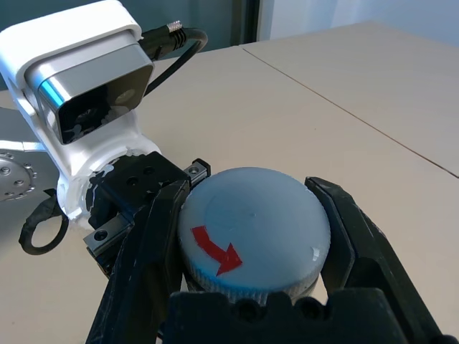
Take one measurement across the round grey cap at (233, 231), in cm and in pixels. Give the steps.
True size ≈ 4.9 cm
Edge pixels: (178, 223), (329, 247)
Size in the image = √((329 − 178)² + (247 − 223)²) = 153 px
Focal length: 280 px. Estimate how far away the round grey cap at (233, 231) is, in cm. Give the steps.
Depth = focal length × true size ÷ size in the image = 280 × 4.9 ÷ 153 = 9.0 cm
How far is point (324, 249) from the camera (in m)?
0.09
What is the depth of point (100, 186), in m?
0.13
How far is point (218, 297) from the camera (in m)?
0.06
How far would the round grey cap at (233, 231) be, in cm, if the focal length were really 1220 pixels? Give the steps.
Depth = focal length × true size ÷ size in the image = 1220 × 4.9 ÷ 153 = 39.1 cm
